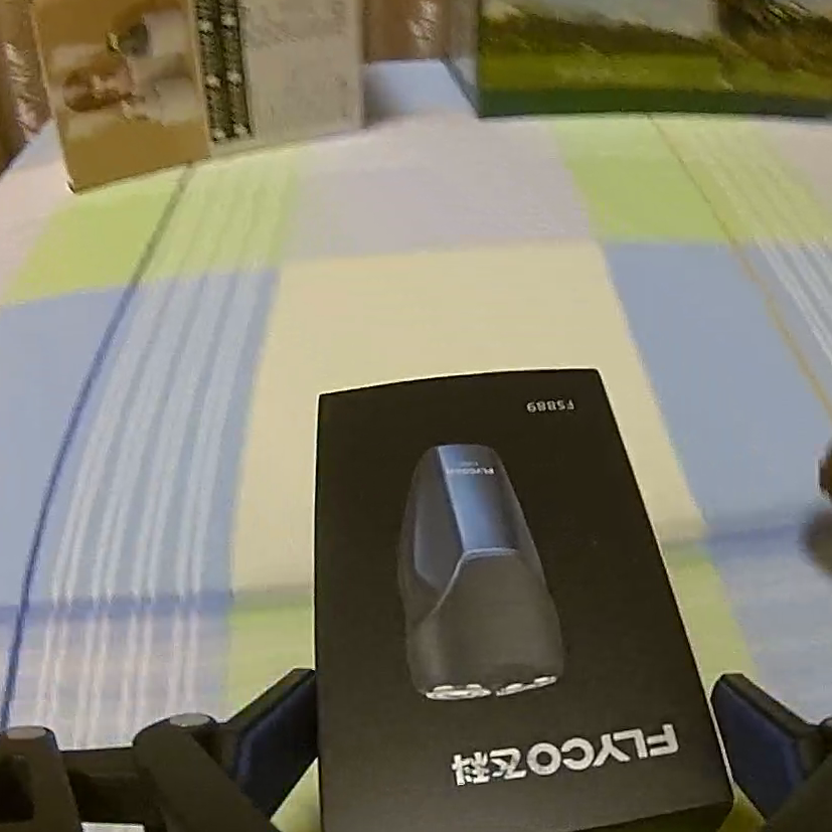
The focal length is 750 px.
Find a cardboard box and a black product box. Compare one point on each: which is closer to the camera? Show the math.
Cardboard box: at (207, 38), depth: about 32.1 cm
Black product box: at (515, 724), depth: about 12.4 cm
Compare the depths: 12.4 < 32.1
Closer: black product box
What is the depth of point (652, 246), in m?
0.34
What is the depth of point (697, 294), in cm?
31.4
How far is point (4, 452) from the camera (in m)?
0.23
